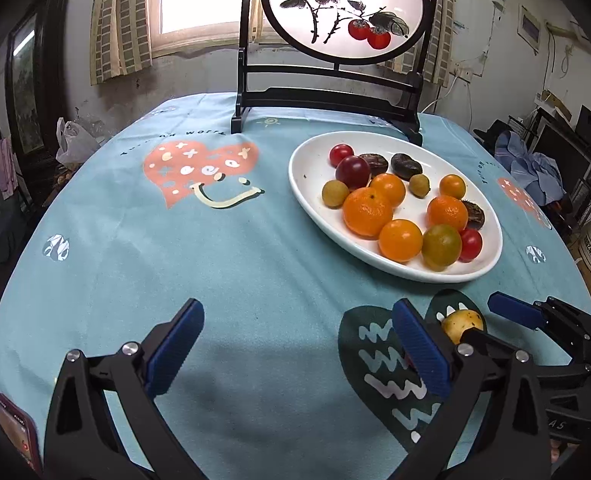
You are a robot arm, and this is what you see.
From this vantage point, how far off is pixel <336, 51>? Approx. 12.5 inches.
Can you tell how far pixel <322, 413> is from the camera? Approx. 4.5 inches.
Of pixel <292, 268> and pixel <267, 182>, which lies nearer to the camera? Pixel <292, 268>.
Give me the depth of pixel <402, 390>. Approx. 4.8 inches.
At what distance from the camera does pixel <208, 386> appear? Approx. 4.6 inches.
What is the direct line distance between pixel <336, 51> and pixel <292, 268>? Approx. 15.5 inches.
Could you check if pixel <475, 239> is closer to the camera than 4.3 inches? No.
